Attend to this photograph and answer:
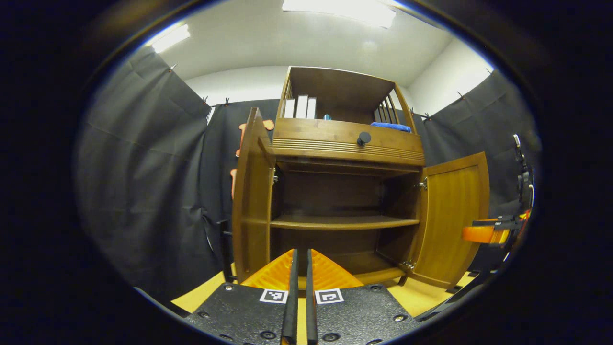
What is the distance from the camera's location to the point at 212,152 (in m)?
0.956

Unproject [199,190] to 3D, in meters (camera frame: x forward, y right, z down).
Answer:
(0.876, -0.731, 0.129)

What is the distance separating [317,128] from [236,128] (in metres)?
0.806

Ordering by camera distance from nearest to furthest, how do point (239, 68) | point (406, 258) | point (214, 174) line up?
point (406, 258) → point (214, 174) → point (239, 68)

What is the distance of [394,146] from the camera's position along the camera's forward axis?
464 mm

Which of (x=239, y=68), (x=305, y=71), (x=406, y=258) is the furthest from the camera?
(x=239, y=68)

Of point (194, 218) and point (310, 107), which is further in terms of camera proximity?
point (194, 218)

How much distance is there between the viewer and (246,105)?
108.1cm

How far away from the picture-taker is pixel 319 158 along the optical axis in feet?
1.534

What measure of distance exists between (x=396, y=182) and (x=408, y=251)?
1.192 ft

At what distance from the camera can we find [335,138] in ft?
1.531

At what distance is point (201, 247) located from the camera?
2.448 feet

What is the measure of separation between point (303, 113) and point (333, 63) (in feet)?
6.403

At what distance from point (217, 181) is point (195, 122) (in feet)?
1.781

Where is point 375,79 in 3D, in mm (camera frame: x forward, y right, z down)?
(633, 391, -595)

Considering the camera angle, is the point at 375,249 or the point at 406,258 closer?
the point at 406,258

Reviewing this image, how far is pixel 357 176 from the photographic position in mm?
800

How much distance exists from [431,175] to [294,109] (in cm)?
61.0

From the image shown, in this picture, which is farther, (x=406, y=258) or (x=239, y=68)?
(x=239, y=68)

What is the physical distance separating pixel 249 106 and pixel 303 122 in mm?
863

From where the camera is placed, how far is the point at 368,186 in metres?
0.793

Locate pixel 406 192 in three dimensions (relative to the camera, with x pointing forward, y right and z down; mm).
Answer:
(545, 431, 91)

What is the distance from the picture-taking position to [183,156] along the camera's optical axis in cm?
76.3
